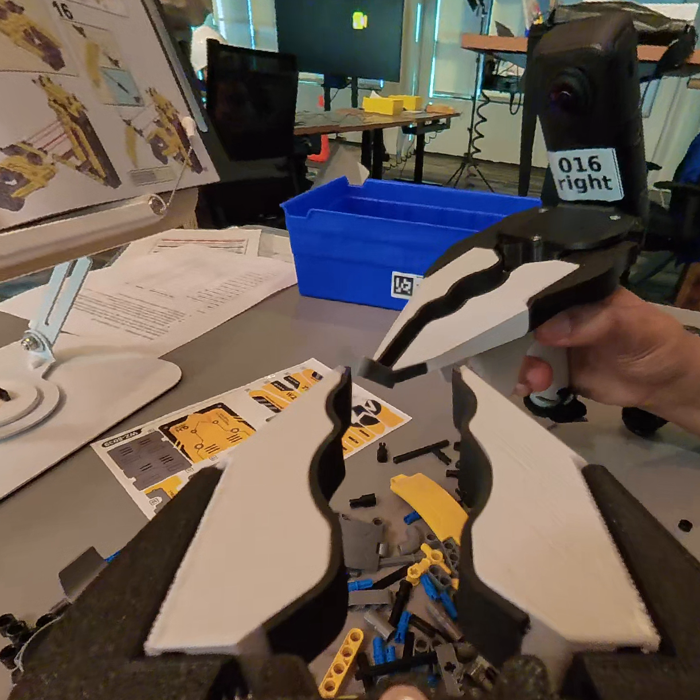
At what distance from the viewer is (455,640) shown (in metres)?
0.197

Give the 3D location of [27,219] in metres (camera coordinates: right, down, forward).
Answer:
(-0.163, -0.063, 0.276)

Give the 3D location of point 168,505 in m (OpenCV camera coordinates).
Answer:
(-0.032, 0.029, 0.086)

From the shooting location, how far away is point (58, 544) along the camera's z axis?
0.262 m

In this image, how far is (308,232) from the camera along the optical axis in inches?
21.09

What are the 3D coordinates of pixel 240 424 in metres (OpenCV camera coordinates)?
(-0.079, 0.060, 0.357)

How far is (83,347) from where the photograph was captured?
1.499 ft

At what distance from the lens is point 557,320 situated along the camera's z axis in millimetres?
227

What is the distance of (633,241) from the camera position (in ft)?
0.754

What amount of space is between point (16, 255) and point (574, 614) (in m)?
0.296

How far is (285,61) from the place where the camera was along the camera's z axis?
2047 mm

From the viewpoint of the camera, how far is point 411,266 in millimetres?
516

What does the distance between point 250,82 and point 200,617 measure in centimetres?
220.8

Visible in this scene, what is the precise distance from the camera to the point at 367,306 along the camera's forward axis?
0.563 m

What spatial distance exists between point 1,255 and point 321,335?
0.278m
